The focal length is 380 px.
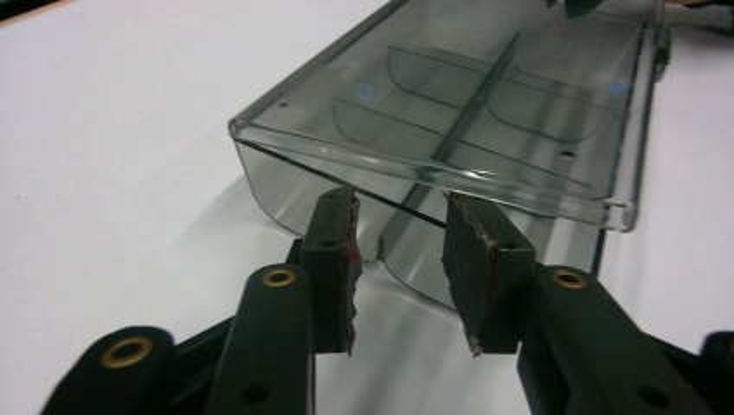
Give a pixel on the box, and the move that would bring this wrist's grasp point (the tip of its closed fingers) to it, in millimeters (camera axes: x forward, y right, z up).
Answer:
[485, 104], offset (101, 58, 65)

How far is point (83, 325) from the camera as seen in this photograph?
0.434 ft

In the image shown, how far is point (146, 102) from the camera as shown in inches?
8.71

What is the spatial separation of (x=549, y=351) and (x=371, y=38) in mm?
172

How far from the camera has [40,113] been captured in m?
0.214

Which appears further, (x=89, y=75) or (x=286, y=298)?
(x=89, y=75)

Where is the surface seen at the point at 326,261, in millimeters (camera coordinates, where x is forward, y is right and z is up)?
(73, -8, -11)

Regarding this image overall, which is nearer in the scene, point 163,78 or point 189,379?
point 189,379

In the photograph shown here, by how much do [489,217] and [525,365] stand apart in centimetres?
3.1

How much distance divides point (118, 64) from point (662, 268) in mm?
325

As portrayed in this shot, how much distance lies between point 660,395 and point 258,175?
0.411 ft

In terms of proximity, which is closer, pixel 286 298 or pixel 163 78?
pixel 286 298

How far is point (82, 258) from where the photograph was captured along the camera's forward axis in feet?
0.494

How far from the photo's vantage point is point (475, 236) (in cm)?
8.0

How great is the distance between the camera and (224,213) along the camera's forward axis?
0.166 meters

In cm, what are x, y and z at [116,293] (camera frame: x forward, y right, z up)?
(14.1, -9.4, -3.3)

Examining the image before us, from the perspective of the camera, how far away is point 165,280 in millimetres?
144

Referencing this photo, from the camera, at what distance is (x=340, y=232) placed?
0.078 meters
